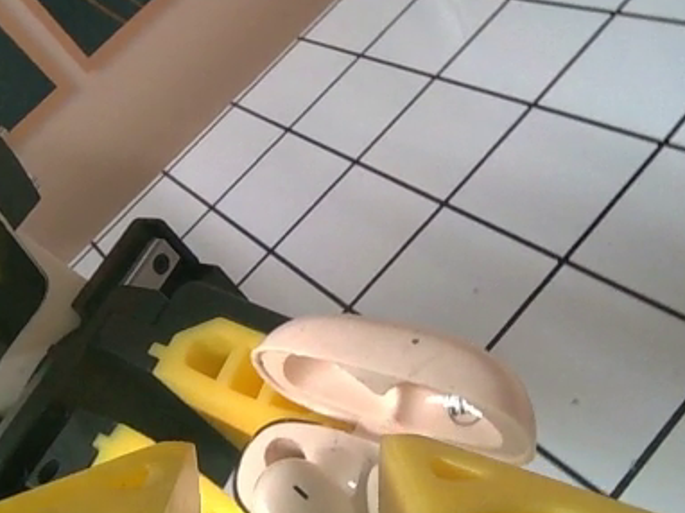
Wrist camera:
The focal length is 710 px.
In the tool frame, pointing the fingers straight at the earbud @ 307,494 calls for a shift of 4mm to the right and 24mm down.
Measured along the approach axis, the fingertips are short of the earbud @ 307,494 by 18mm.
